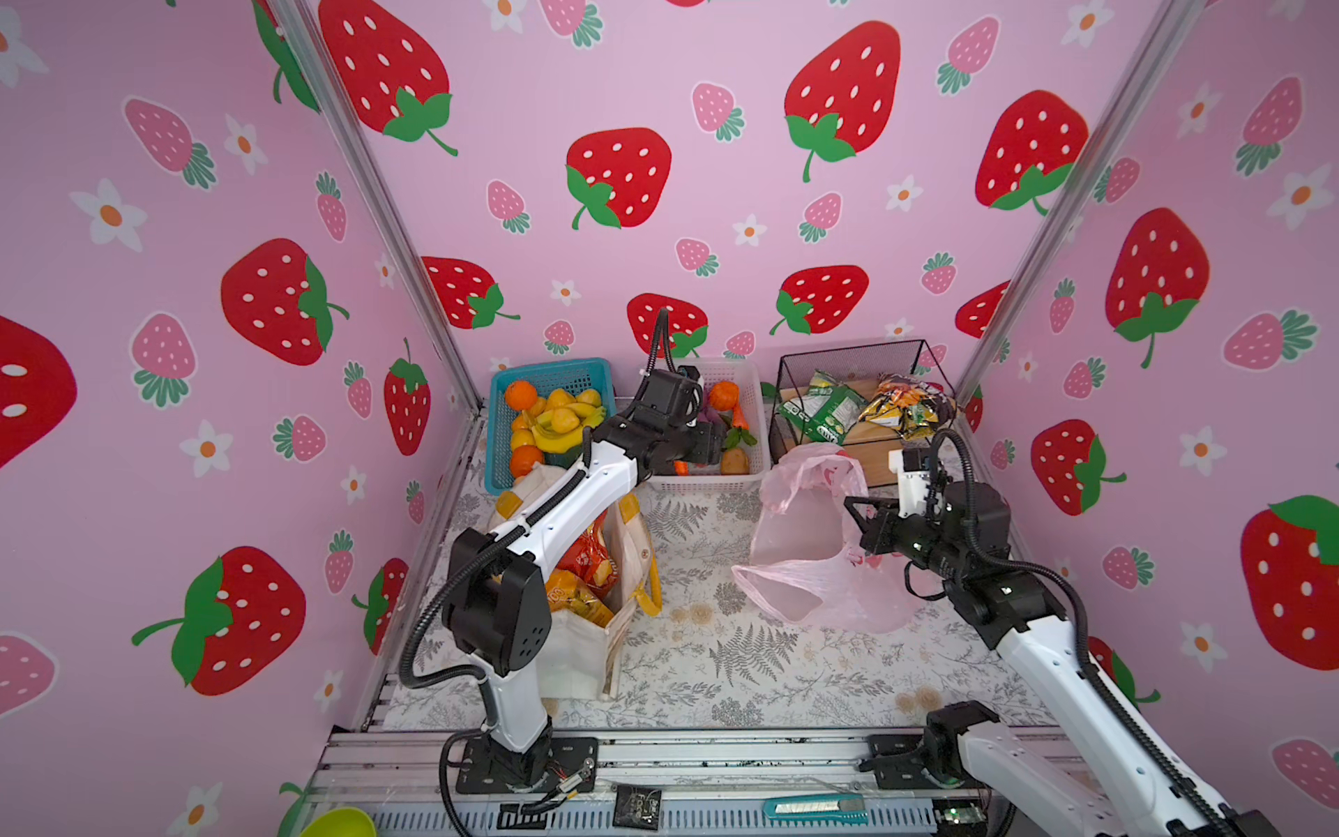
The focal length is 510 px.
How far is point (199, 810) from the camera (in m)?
0.577
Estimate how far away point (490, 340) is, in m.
1.135
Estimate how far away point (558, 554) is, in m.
0.528
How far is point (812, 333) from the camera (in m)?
1.142
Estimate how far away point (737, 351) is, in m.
1.181
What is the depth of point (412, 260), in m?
0.965
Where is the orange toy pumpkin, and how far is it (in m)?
(724, 395), 1.170 m
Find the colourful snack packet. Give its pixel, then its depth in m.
(914, 408), 0.924 m
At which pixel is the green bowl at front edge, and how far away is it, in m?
(341, 817), 0.673 m
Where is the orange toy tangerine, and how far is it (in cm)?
(522, 395), 114.9 cm
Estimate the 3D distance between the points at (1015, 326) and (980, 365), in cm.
11.2
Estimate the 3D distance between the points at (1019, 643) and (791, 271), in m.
0.776
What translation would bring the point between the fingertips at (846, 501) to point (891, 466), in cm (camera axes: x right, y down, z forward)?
3.7, -5.5, -7.8
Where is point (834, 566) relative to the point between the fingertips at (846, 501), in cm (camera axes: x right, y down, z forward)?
-3.2, 8.8, -4.9
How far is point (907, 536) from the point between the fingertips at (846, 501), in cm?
12.5
